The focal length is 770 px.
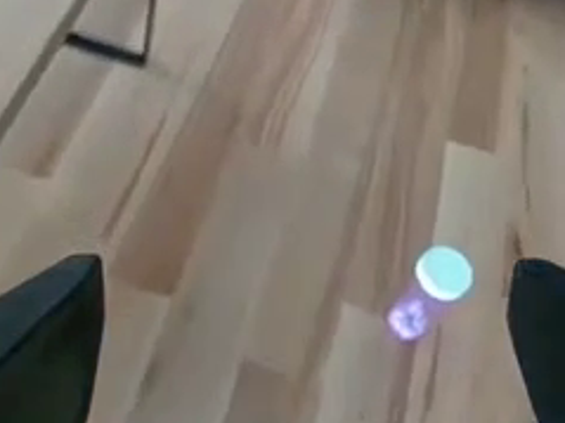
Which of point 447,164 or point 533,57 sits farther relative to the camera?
point 533,57

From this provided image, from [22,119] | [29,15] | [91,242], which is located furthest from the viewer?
[22,119]

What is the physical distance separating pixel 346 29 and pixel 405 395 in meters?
0.270

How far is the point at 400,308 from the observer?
42.5 centimetres

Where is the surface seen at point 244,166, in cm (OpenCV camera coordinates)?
(-2.3, -2.8, 46.5)

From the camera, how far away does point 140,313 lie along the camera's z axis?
40.0cm

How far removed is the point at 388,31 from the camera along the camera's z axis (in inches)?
22.00

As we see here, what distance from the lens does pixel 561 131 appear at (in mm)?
538

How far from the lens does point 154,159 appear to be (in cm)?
45.5

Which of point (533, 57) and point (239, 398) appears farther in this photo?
point (533, 57)

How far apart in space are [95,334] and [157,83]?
401mm

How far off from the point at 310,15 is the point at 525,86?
0.164 metres

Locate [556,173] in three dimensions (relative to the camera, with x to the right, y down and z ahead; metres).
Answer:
(0.181, -0.026, 0.513)

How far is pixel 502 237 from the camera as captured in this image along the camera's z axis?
0.475 m

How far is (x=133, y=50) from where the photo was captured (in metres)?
0.497

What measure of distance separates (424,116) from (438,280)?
17.3 cm

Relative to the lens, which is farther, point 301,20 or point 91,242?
point 301,20

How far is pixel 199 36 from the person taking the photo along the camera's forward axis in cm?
51.7

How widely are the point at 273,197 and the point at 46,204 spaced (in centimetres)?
13.1

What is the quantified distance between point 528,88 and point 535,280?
48.3 cm

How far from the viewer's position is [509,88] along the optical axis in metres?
0.550

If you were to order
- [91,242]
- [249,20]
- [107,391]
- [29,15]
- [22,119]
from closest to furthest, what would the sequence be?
[29,15], [107,391], [91,242], [22,119], [249,20]

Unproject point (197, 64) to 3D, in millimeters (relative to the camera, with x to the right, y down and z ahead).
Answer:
(-57, -98, 502)
